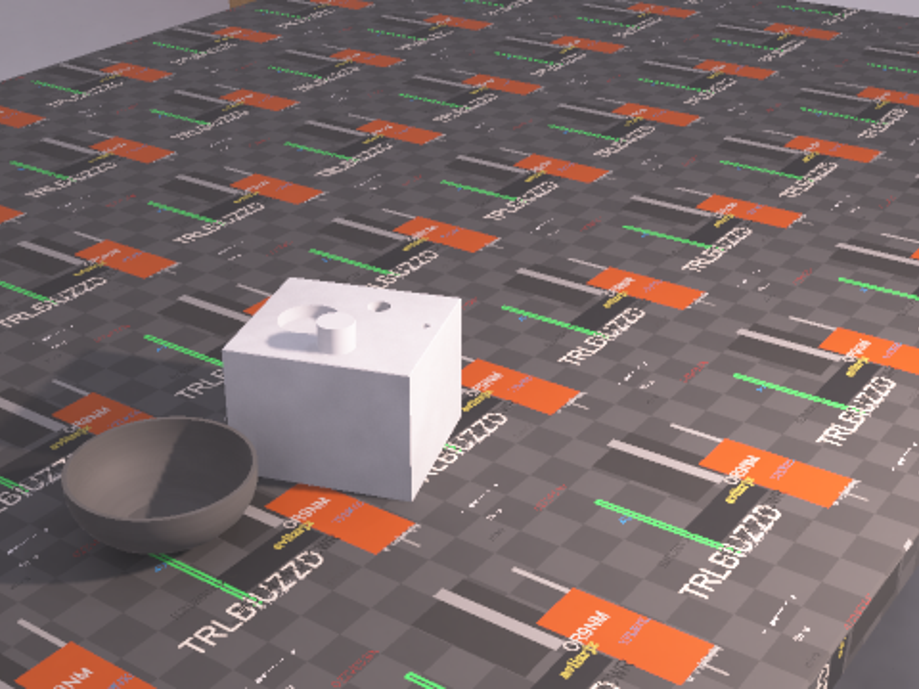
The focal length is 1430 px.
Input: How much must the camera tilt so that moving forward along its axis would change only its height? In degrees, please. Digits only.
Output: 62
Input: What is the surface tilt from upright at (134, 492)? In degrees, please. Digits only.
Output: 58
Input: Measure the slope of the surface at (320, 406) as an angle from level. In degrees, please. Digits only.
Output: 90
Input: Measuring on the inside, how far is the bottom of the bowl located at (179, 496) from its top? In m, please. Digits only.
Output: 0.036
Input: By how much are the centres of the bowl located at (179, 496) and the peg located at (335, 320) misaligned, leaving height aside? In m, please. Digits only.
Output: 0.106
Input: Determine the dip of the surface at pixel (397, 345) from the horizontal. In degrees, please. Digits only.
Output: 0
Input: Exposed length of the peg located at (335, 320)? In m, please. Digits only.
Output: 0.015
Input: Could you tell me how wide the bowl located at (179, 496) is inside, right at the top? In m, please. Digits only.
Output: 0.095
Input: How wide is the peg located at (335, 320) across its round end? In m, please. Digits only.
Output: 0.021
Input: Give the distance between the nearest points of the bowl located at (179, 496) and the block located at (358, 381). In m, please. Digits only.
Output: 0.011
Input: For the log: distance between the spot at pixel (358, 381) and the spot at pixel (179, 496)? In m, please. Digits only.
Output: 0.120
